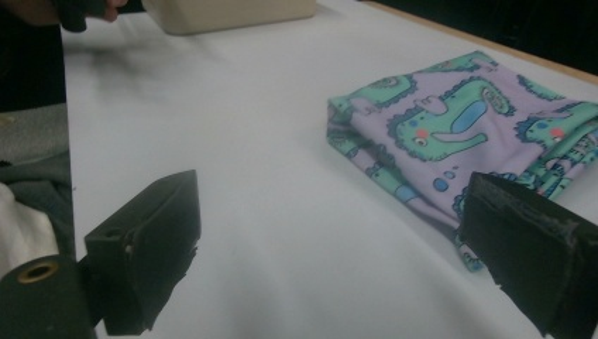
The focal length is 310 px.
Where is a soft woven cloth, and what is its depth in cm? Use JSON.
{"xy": [449, 120], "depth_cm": 21.1}
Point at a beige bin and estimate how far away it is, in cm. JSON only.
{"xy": [185, 17], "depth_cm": 40.4}
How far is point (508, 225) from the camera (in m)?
0.073
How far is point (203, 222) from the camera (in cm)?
18.0
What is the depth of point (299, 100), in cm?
29.2
